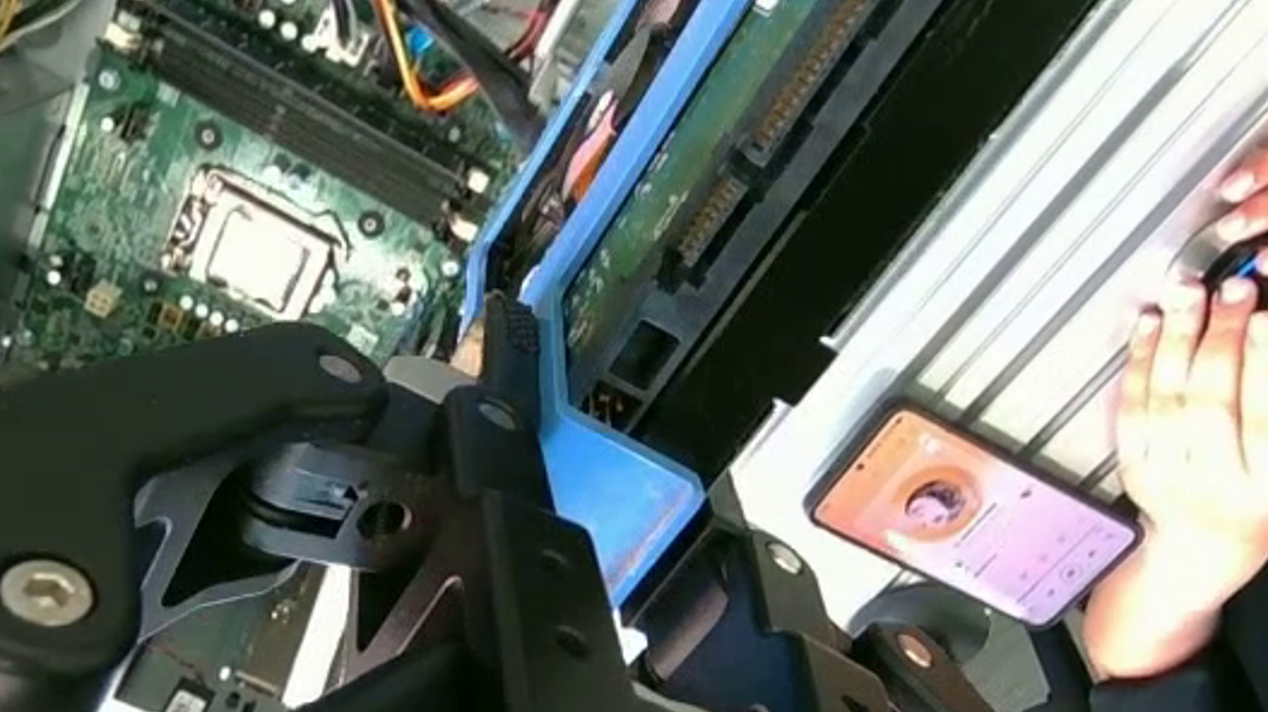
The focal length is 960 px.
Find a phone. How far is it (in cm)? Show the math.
Position in the image: (937, 501)
Endpoints: (941, 580), (1007, 457)
Span in pixels = sqrt((1007 - 941)**2 + (580 - 457)**2) = 140 px
Physical span ~ 7.4 cm
Depth = focal length * physical span / span in pixels = 960 * 7.4 / 140 = 50.7 cm
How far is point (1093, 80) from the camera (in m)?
0.385
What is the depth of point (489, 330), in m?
0.145
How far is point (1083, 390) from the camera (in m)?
0.454
